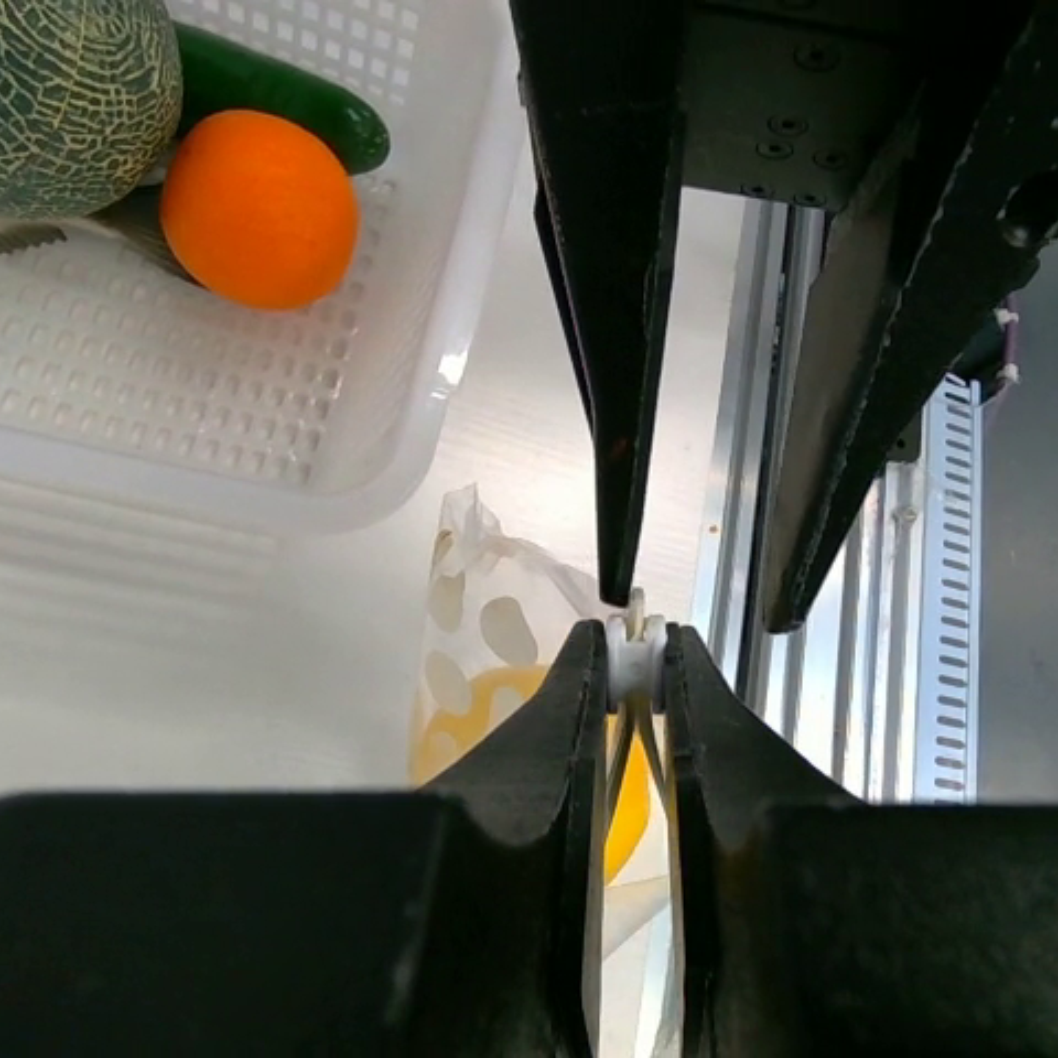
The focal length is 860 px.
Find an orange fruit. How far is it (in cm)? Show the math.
Location: (258, 197)
Edge pixels: (227, 295), (295, 125)
Size in pixels = sqrt((295 - 227)^2 + (295 - 125)^2) = 183 px
Physical size: about 7.3 cm
Depth = focal length * physical size / size in pixels = 860 * 7.3 / 183 = 34.3 cm
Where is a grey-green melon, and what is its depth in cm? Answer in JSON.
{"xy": [62, 87], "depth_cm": 27.5}
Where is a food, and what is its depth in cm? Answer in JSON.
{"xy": [228, 76], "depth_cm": 35.2}
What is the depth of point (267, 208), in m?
0.328
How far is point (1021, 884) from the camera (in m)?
0.031
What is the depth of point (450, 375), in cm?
30.4
